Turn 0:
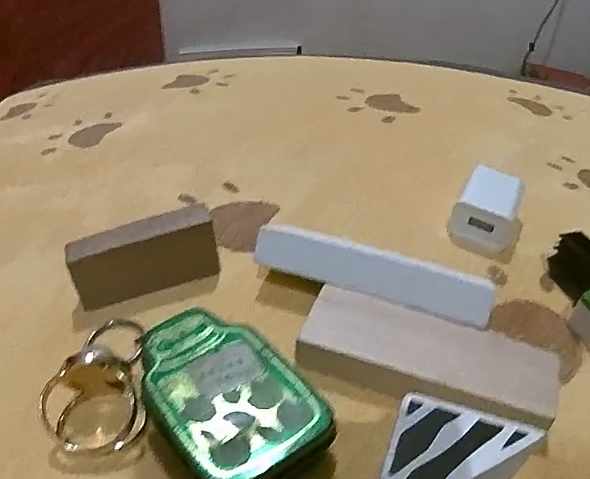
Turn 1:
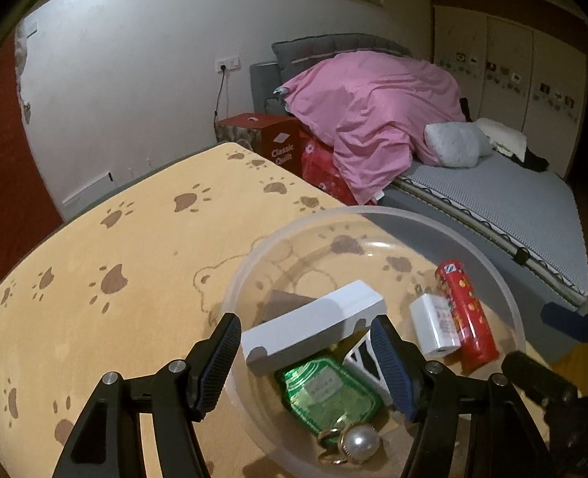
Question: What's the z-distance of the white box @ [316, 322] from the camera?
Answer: The white box @ [316, 322] sits about 13.9 centimeters away.

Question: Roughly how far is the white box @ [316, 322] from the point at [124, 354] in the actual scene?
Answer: My estimate is 16.5 centimeters.

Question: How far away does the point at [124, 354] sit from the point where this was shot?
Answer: Estimated at 15.5 centimeters.

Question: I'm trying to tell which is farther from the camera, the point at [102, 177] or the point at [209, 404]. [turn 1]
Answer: The farther one is the point at [102, 177].

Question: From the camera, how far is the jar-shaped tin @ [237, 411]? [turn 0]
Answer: About 13.0 centimeters.

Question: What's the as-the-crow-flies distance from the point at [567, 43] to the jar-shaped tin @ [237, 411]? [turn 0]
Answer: It's about 191.7 centimeters.

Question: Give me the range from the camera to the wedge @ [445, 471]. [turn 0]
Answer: Estimated at 10.5 centimeters.

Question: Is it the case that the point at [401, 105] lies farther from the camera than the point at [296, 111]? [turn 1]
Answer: No.

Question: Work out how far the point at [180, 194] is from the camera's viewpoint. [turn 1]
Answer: 32.2 centimeters or so.

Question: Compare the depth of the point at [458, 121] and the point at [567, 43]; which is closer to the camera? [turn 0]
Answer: The point at [458, 121].

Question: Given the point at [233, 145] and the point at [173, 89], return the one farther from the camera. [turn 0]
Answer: The point at [173, 89] is the farther one.

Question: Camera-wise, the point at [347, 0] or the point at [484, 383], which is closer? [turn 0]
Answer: The closer one is the point at [484, 383].

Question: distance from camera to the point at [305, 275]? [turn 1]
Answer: Roughly 21.0 centimeters.

